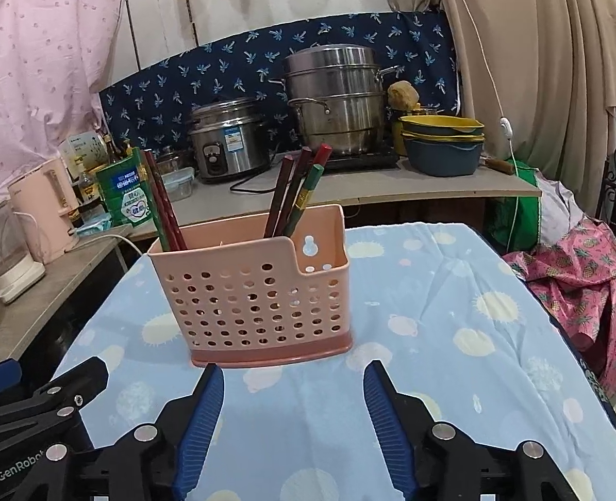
From where the camera is, is pixel (509, 118) the more distant one compared to pixel (154, 351)? Yes or no? -> yes
which one closer to camera, pixel (512, 93) or pixel (118, 422)? -> pixel (118, 422)
Please identify which of pixel (238, 362) and pixel (513, 74) is nearest the camera. -> pixel (238, 362)
Give the depth of pixel (497, 88) relative to the camera. Give it in millimetres. -> roughly 907 millimeters
How far is pixel (238, 362) away from pixel (118, 422), in millimetres? -> roughly 156 millimeters
